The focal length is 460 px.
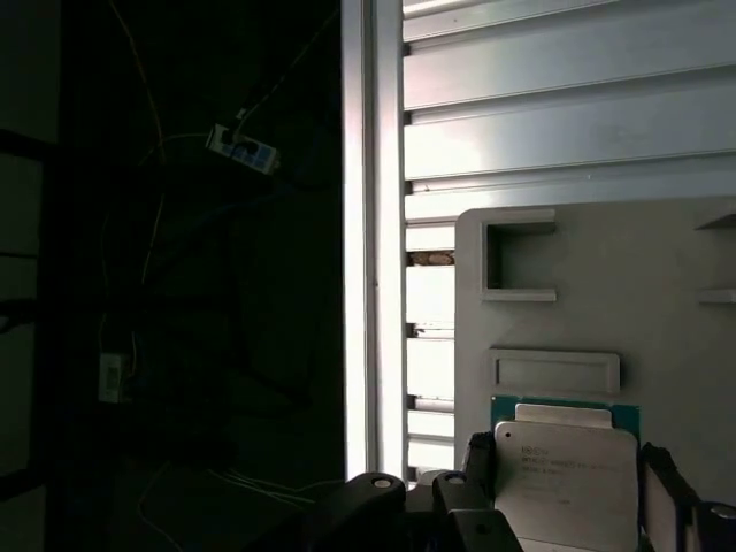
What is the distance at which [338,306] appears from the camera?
106.6cm

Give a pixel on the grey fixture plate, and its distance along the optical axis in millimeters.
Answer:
[667, 299], 189 millimeters

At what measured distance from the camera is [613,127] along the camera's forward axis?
0.200 m

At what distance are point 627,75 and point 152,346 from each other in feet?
4.351

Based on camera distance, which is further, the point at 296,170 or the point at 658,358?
the point at 296,170

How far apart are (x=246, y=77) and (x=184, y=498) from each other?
112.9 centimetres

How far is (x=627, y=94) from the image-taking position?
19.8 cm

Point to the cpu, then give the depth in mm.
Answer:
(566, 489), 140 mm

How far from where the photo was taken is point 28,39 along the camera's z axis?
120.8 cm

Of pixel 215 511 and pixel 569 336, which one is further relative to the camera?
pixel 215 511

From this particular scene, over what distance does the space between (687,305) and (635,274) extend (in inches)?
0.91

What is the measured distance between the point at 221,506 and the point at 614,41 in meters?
1.296

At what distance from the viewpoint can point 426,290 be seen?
23.0 centimetres

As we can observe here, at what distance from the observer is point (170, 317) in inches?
49.61

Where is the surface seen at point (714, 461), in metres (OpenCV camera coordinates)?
(0.141, 0.072, 0.183)

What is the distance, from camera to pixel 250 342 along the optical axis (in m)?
1.160

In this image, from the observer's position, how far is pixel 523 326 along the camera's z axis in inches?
8.29

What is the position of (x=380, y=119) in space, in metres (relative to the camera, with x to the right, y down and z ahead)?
(0.007, -0.086, 0.236)

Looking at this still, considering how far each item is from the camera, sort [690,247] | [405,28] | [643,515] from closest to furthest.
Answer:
[643,515], [690,247], [405,28]
